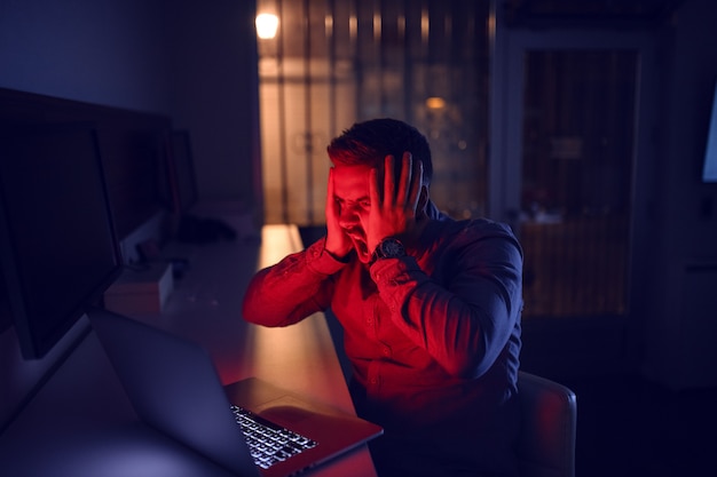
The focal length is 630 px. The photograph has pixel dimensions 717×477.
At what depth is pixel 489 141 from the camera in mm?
4051

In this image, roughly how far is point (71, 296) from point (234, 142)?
2.97 m

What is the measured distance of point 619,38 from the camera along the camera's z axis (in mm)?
3914

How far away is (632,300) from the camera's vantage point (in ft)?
13.6

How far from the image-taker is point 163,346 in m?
0.97

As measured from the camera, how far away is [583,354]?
13.7 feet

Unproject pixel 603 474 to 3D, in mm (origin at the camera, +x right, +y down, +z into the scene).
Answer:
(1092, 1053, 2832)

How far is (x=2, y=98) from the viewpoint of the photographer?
4.24ft

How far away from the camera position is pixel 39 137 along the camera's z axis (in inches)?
42.8

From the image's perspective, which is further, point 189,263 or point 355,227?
point 189,263

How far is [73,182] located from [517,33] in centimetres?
327

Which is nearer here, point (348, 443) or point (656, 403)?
point (348, 443)

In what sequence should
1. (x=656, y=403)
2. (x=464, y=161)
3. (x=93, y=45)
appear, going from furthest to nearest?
(x=464, y=161) > (x=656, y=403) > (x=93, y=45)

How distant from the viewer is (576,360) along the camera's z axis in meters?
4.16

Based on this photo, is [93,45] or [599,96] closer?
[93,45]

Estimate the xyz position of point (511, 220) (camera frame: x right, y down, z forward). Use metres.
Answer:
(0.99, -0.12, 4.10)

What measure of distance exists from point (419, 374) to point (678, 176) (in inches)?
122

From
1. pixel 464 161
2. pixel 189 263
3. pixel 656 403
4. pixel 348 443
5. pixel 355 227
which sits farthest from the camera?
pixel 464 161

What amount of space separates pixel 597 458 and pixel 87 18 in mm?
2828

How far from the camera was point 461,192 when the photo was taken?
439cm

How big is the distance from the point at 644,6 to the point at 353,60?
1847mm

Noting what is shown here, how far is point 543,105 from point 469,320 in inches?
124

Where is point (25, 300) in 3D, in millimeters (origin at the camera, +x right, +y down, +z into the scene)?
(-497, 92, 947)
